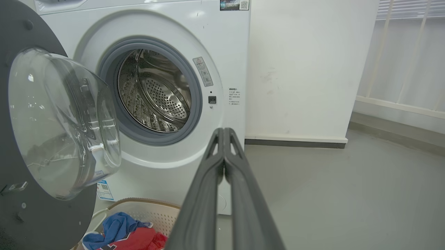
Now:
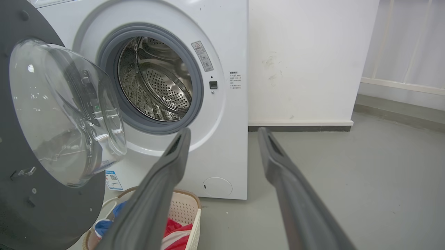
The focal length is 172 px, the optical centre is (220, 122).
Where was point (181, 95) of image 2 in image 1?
[179, 105]
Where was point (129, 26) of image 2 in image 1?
[133, 38]
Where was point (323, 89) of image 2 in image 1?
[319, 106]
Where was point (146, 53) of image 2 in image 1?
[146, 63]
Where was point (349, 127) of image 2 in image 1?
[344, 145]
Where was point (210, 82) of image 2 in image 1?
[209, 97]
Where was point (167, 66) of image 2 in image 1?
[167, 76]
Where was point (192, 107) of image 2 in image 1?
[190, 120]
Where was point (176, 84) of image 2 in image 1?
[174, 95]
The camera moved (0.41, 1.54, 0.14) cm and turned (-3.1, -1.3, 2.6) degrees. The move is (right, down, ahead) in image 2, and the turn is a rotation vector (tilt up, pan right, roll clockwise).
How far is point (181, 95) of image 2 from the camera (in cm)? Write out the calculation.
Match in image 1: (179, 105)
Lens distortion: small
Without the rotation = (179, 105) rotated by (3.1, 1.3, -2.6) degrees = (182, 97)
Disparity in y = 97 - 95 = 2 px, too small to triangulate
Estimated depth ~ 91.8 cm
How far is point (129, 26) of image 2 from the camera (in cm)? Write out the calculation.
Match in image 1: (133, 38)
Lens distortion: small
Without the rotation = (133, 38) rotated by (3.1, 1.3, -2.6) degrees = (132, 31)
Disparity in y = 31 - 26 = 5 px, too small to triangulate
Estimated depth ~ 45.6 cm
